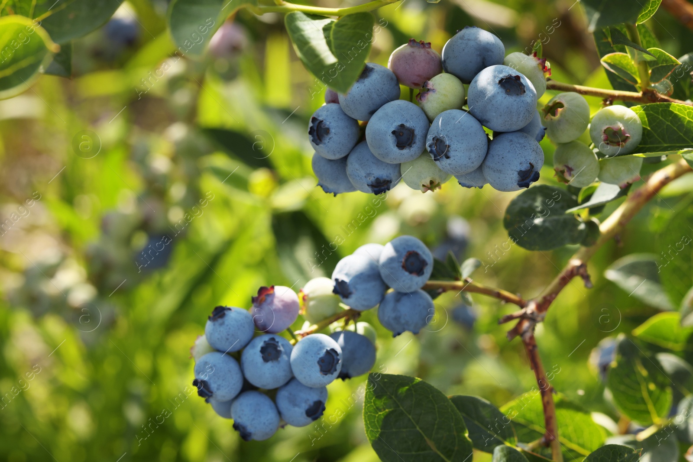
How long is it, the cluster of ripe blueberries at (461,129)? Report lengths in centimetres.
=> I'd put the cluster of ripe blueberries at (461,129) at 7.2 cm.
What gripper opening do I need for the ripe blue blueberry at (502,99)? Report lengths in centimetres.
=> I'd estimate 1.5 cm.
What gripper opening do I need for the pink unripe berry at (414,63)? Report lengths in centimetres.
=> About 1.1 cm.
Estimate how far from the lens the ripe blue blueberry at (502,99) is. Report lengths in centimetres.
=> About 14.4 cm from the camera.
